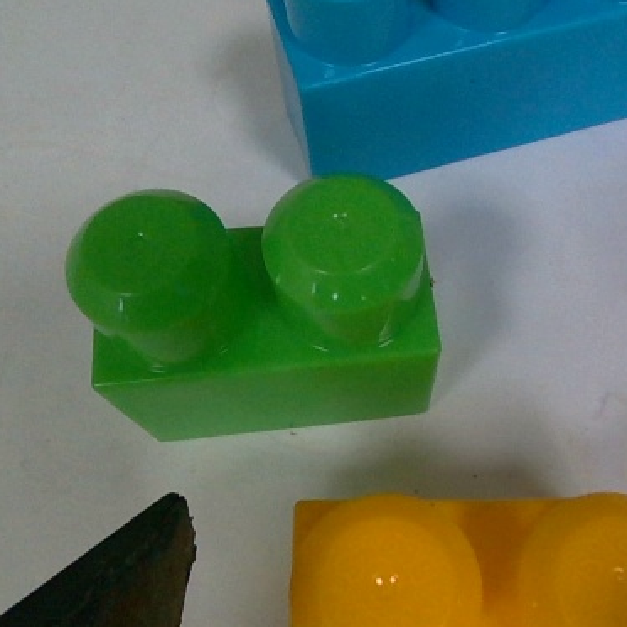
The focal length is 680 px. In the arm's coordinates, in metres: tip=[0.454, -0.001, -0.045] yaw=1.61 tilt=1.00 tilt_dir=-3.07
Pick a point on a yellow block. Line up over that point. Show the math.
Yellow block: at (491, 595)
Spot straight below the gripper: (467, 529)
Gap right in the picture ≈ 0.003 m
Gap up in the picture ≈ -0.011 m
Picture right, in the arm's axes = (cos(yaw), sin(yaw)) = (cos(1.61), sin(1.61)) = (-0.039, 0.999)
Picture up, in the arm's axes = (-sin(yaw), cos(yaw)) = (-0.999, -0.039)
Move = gap right × picture right + gap up × picture up = 0.003 × (-0.039, 0.999) + (-0.011) × (-0.999, -0.039) = (0.011, 0.003) m
New position = tip + move = (0.454, -0.001) + (0.011, 0.003) = (0.465, 0.002) m
Distance to move = √(0.011² + 0.003²) = 0.011 m
Lined up to begin with (within 0.02 m)? 0.011 < 0.02, so yes
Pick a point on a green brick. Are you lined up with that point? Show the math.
Green brick: at (270, 312)
Spot straight below the gripper: (467, 529)
Gap right in the picture ≈ -0.035 m
Gap up in the picture ≈ 0.037 m
Picture right, in the arm's axes = (cos(yaw), sin(yaw)) = (cos(1.61), sin(1.61)) = (-0.039, 0.999)
Picture up, in the arm's axes = (-sin(yaw), cos(yaw)) = (-0.999, -0.039)
Move = gap right × picture right + gap up × picture up = -0.035 × (-0.039, 0.999) + 0.037 × (-0.999, -0.039) = (-0.036, -0.036) m
New position = tip + move = (0.454, -0.001) + (-0.036, -0.036) = (0.418, -0.037) m
Distance to move = √((-0.036)² + (-0.036)²) = 0.051 m
Lined up (within 0.02 m)? 0.051 ≥ 0.02, so no
